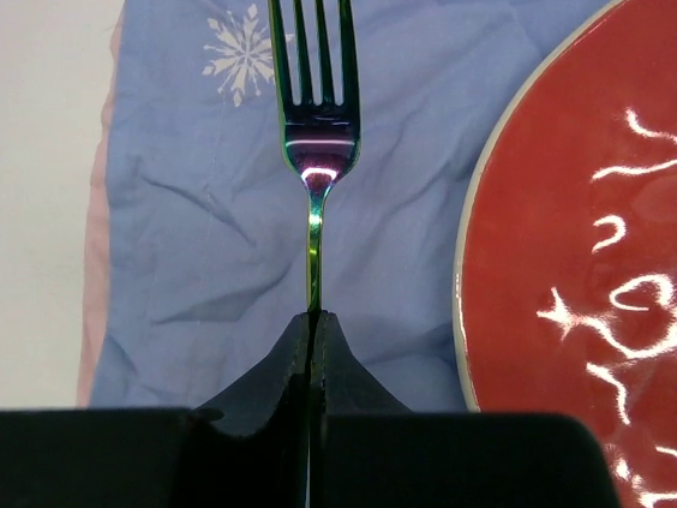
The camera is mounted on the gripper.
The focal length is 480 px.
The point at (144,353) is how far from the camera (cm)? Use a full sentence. From the lens, the point at (144,353) is about 20.4 cm away.
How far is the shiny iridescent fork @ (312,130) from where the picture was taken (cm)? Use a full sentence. In this image, the depth of the shiny iridescent fork @ (312,130) is roughly 14.2 cm.
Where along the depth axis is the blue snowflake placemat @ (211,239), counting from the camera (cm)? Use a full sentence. Seen from the camera, the blue snowflake placemat @ (211,239) lies at a depth of 20.0 cm.
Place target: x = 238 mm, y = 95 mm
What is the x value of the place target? 238 mm
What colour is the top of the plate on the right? Red
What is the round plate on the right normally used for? It is used for serving or eating food.
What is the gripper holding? A shiny, multicoloured fork
